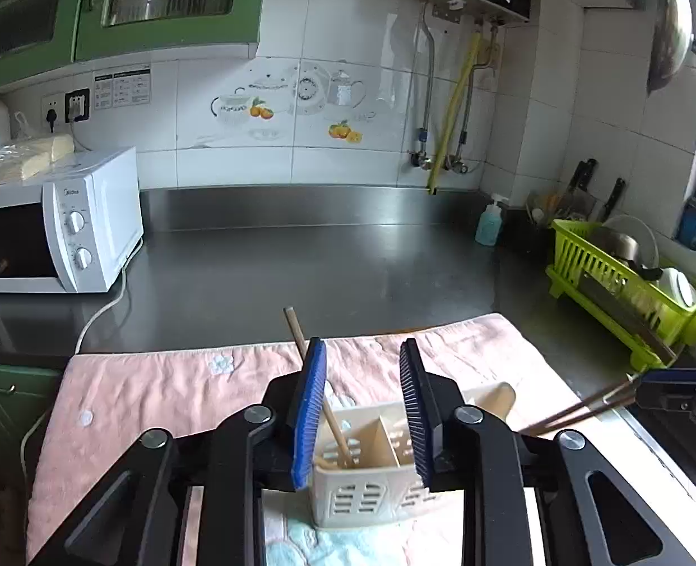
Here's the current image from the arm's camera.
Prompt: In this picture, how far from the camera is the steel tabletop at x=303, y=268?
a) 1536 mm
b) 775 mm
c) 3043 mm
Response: b

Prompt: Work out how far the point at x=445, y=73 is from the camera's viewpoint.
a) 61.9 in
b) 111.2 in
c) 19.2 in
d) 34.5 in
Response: d

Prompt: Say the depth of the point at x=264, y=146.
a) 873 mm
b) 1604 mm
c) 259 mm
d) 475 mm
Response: a

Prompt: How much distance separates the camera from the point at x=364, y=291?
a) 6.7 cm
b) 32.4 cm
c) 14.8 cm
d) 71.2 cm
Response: d

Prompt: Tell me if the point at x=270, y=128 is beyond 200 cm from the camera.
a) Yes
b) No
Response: b

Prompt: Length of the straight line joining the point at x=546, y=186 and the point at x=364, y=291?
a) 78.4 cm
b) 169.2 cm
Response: a

